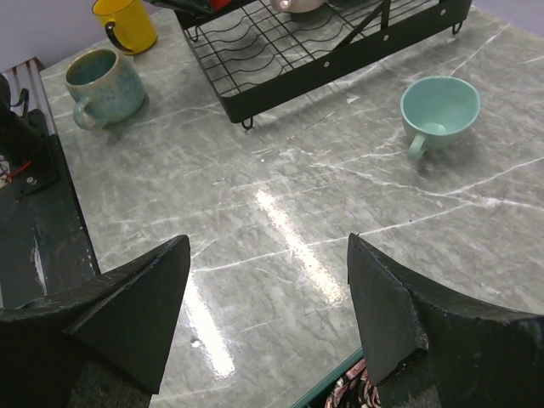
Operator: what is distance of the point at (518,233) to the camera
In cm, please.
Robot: about 35.4 centimetres
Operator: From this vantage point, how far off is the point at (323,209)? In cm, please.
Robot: about 41.0 centimetres
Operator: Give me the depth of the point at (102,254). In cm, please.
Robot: about 43.4 centimetres
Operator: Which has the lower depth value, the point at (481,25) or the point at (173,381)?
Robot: the point at (173,381)
